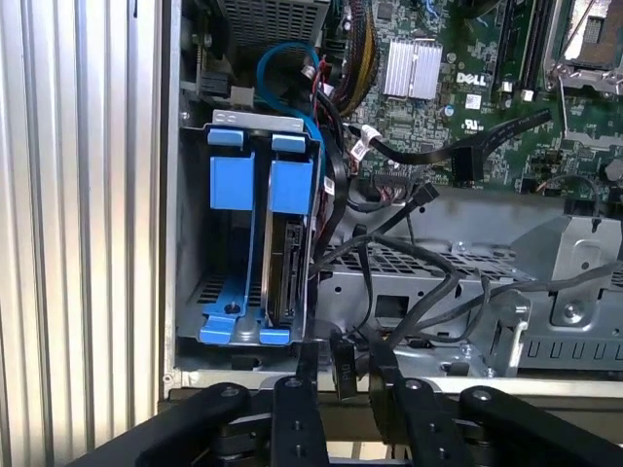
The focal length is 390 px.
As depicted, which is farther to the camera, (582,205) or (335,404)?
(582,205)

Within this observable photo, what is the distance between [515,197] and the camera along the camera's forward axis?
0.363 m

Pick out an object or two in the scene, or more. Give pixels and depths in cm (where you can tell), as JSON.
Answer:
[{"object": "blue wire", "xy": [276, 58]}, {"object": "black wire connector", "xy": [344, 370]}, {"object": "disk", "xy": [285, 264], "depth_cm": 20.9}]

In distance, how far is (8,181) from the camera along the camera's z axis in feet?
1.064

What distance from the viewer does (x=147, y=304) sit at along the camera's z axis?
35.9 centimetres

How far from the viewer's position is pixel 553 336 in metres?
0.293

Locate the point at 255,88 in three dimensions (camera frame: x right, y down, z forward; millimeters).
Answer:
(-36, -94, 242)

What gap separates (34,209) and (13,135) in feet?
0.206

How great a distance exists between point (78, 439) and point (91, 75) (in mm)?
344

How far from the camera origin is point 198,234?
252 millimetres

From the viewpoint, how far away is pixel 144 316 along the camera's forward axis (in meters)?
0.361

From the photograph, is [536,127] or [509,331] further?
[536,127]

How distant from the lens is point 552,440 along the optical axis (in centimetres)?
8.6

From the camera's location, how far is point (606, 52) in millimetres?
328

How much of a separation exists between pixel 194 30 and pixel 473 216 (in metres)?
0.287

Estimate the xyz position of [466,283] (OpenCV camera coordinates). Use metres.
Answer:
(0.112, 0.033, 0.277)

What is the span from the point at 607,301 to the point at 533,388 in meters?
0.128

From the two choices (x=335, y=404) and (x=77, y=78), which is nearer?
(x=335, y=404)
